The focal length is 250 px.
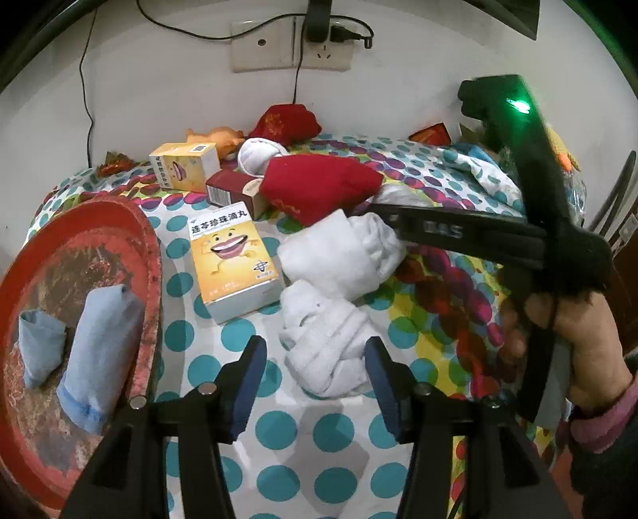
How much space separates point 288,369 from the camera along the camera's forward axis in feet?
0.470

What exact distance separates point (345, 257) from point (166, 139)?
0.356 metres

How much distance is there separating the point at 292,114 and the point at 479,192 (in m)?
0.294

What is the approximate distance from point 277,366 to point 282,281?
0.184ft

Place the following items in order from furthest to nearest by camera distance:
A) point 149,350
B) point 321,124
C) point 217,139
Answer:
point 321,124, point 217,139, point 149,350

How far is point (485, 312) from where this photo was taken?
0.173m

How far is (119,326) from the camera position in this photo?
11.1cm

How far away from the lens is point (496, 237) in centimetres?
8.2

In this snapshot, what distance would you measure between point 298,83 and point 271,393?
37.3cm

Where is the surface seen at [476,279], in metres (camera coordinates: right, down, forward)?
(0.152, 0.004, 0.194)

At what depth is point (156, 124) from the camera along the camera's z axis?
0.869 ft

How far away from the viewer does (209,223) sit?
0.172 meters

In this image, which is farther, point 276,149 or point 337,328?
point 276,149

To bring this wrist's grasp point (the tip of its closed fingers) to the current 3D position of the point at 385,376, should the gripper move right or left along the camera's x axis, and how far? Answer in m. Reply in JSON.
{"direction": "right", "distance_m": 0.028}

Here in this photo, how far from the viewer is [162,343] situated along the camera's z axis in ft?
0.470

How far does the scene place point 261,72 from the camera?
0.810 ft

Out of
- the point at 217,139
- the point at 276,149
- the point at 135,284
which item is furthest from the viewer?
the point at 217,139

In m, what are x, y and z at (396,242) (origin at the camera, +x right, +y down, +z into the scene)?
(0.054, -0.022, 0.154)

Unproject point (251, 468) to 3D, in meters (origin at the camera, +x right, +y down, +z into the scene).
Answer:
(-0.037, 0.110, 0.104)

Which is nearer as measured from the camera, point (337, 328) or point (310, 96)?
point (337, 328)

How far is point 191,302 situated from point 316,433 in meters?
0.124

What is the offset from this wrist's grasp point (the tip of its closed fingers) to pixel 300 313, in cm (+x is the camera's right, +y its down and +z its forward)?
(-0.8, -1.4, 0.3)

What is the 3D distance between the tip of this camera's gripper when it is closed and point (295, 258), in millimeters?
48

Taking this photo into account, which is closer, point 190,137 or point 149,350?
point 149,350

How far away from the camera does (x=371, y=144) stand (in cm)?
33.9

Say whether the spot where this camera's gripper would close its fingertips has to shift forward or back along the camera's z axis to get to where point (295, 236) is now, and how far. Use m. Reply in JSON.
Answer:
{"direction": "forward", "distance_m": 0.024}

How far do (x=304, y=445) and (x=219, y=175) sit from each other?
23.5 centimetres
